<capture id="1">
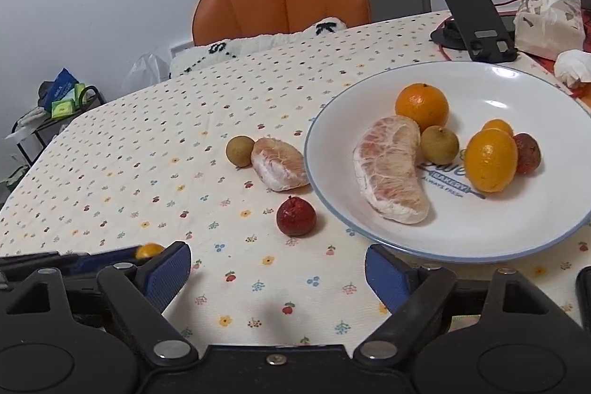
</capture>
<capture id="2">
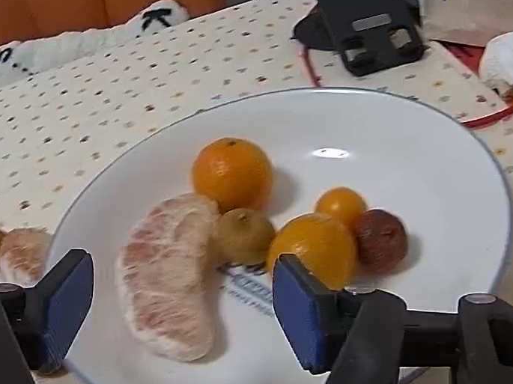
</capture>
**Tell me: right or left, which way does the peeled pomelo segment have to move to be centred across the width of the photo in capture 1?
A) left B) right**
A

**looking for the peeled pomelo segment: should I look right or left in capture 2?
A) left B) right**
A

